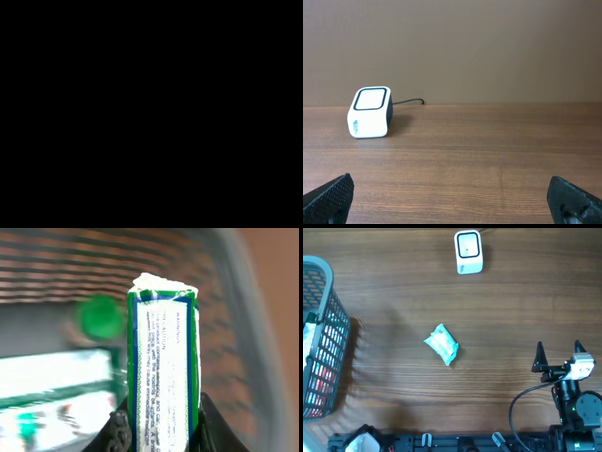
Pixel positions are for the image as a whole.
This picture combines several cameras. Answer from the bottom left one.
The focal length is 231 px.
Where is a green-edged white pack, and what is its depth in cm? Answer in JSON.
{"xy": [161, 352], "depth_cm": 8.0}
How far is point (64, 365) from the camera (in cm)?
33.6
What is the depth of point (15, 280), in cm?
26.1
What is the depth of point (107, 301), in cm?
32.1
